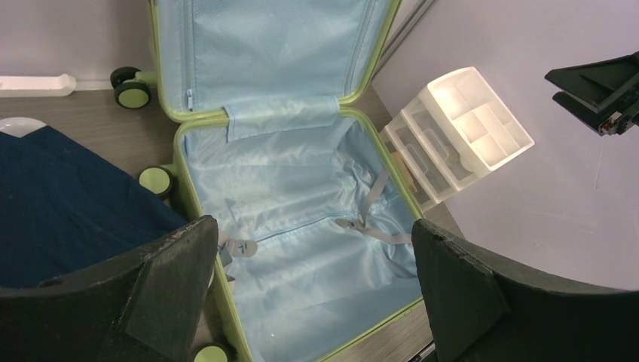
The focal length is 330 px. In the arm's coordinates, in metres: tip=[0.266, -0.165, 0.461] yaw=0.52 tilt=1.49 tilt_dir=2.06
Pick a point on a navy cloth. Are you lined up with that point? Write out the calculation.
Navy cloth: pixel (81, 214)
Spot straight below the gripper: (188, 349)
Offset right in the picture ≈ -0.168 m
Offset up in the picture ≈ 0.118 m
Picture right, in the arm's axes = (cos(yaw), sin(yaw)) = (cos(0.52), sin(0.52)) = (0.868, 0.497)
Picture up, in the arm's axes = (-sin(yaw), cos(yaw)) = (-0.497, 0.868)
Move = offset right × picture right + offset up × picture up = -0.168 × (0.868, 0.497) + 0.118 × (-0.497, 0.868) = (-0.204, 0.019) m
New position = tip + move = (0.266, -0.165) + (-0.204, 0.019) = (0.062, -0.146) m
Distance to move = √((-0.204)² + 0.019²) = 0.205 m
Lined up (within 0.02 m)? 0.205 ≥ 0.02, so no
